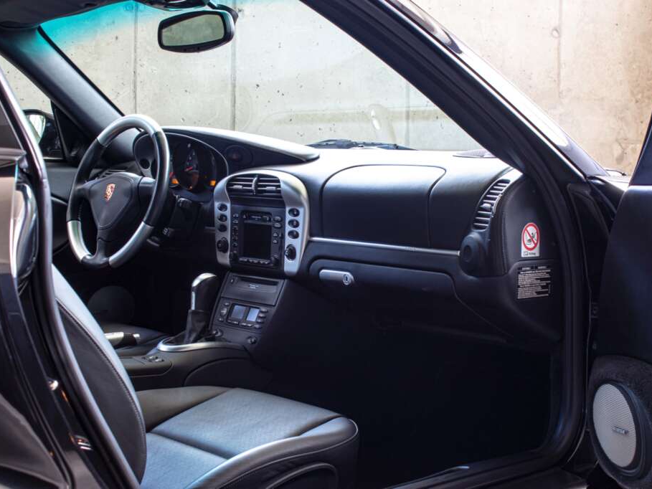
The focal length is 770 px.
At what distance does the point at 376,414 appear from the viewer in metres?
2.37

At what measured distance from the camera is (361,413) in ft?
7.83

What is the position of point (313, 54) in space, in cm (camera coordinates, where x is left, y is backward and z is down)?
(13, -768, -189)

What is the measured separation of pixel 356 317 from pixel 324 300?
112 millimetres

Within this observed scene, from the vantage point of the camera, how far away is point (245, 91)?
7.67m

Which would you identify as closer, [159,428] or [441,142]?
[159,428]

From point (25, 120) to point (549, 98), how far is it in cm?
762

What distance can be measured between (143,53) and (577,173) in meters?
6.25

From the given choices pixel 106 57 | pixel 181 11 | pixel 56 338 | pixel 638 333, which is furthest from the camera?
pixel 106 57

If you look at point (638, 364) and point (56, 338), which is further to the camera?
point (638, 364)

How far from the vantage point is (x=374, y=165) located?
85.6 inches

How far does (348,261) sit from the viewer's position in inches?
84.4

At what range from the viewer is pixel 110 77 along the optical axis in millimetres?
6695

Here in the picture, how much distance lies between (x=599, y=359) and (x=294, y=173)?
1121 millimetres

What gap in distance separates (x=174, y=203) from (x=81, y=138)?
0.48 m

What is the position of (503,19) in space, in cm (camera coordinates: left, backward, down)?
(-180, -774, -228)

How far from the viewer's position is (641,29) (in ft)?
25.7

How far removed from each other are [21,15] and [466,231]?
146 cm

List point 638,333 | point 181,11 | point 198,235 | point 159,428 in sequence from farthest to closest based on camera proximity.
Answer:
1. point 198,235
2. point 181,11
3. point 159,428
4. point 638,333

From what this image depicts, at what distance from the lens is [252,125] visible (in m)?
7.59

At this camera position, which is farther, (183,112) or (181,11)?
(183,112)

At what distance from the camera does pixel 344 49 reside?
7.69 metres

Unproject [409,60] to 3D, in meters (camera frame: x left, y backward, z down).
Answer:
(-0.16, -1.48, -0.35)
